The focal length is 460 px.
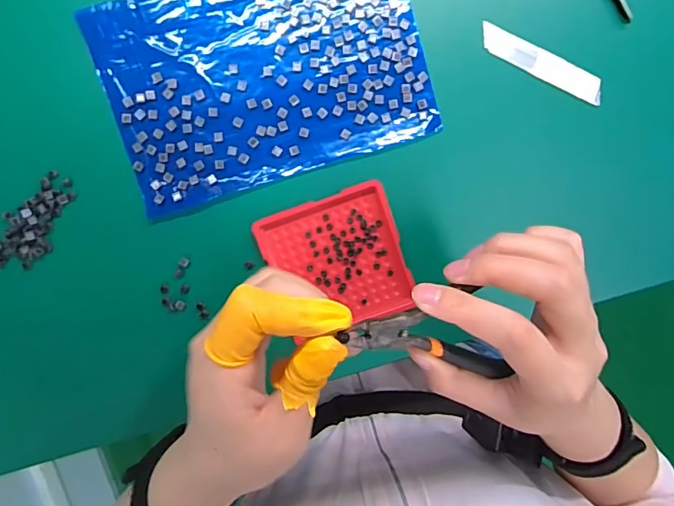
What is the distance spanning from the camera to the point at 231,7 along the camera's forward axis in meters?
0.335

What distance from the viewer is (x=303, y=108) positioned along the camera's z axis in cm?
34.1

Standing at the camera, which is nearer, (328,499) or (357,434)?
(328,499)

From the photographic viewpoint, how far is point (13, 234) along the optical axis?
35.1 centimetres

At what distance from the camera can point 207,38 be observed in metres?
0.339

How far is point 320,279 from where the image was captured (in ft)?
1.160

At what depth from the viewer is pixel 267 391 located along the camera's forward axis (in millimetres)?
209

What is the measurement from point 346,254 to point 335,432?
0.519ft

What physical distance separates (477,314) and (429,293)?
0.023 metres

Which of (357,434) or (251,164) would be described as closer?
(251,164)

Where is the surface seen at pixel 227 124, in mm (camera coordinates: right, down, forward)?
(-81, -94, 342)

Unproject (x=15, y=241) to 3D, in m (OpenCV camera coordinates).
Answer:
(-0.241, -0.009, 0.352)

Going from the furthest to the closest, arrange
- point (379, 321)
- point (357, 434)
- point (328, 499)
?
point (357, 434)
point (328, 499)
point (379, 321)

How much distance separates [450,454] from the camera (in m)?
0.336

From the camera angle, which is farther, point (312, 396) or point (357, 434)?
point (357, 434)

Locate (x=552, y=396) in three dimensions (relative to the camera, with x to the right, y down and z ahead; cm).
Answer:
(9.2, 6.1, 19.7)

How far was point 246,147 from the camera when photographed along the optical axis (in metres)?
0.344

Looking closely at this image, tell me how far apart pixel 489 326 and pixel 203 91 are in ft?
0.871

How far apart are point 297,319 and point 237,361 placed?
2.8 cm

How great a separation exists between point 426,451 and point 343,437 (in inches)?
2.91

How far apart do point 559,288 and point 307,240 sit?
203 mm

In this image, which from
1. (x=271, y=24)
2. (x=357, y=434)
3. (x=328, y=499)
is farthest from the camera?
(x=357, y=434)

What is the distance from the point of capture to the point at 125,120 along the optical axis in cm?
34.3
